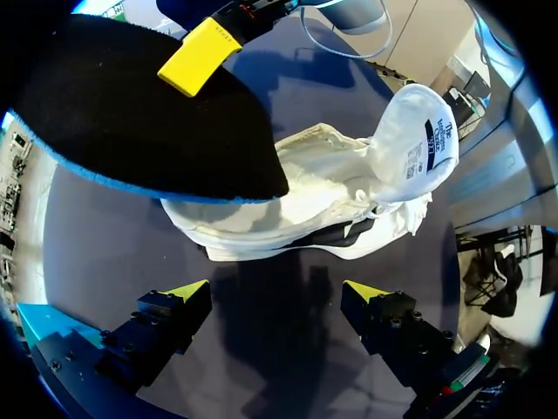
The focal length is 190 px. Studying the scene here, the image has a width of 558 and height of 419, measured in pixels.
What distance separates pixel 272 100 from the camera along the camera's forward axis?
0.266m

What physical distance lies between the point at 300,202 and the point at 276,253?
5.9cm

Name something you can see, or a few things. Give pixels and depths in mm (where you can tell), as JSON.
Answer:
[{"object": "shoe", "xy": [305, 214]}, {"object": "insole", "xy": [140, 114], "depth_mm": 40}]

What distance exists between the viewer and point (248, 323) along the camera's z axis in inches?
7.07

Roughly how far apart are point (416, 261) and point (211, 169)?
11.10 inches

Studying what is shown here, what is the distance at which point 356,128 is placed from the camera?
260mm

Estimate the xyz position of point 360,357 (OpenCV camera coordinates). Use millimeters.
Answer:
(109, 189, 169)

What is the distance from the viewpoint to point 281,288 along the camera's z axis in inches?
7.58

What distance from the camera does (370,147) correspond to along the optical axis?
0.410 ft

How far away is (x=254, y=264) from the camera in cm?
19.8

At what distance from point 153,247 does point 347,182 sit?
0.250 metres

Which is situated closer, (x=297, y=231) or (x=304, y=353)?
(x=297, y=231)

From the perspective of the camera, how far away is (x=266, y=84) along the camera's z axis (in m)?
0.280

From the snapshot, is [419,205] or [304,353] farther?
[304,353]

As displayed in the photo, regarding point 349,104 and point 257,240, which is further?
point 349,104

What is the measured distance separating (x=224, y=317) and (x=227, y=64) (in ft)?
1.545

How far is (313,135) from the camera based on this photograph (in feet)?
0.378

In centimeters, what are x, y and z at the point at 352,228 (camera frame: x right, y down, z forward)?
(6.5, 1.3, 15.1)
